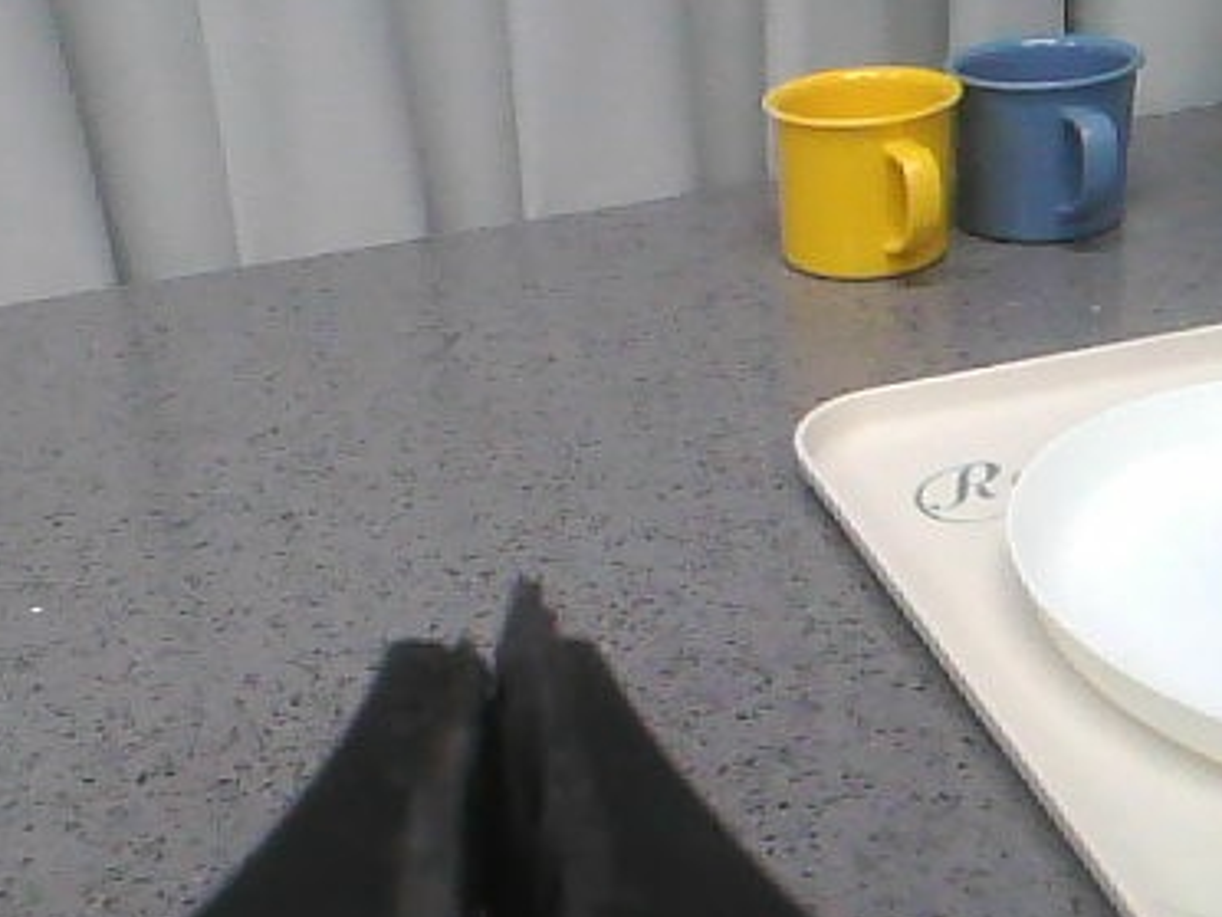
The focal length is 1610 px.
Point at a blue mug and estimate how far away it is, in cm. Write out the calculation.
Location: (1046, 100)
Endpoints: (962, 140), (1129, 136)
Size in the image = √((1129 − 962)² + (140 − 136)²) = 167 px
Physical size ≈ 6.3 cm
Depth = focal length × physical size ÷ size in the image = 1610 × 6.3 ÷ 167 = 60.7 cm
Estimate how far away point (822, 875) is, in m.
0.347
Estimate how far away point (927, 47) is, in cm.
77.4
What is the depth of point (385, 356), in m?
0.639
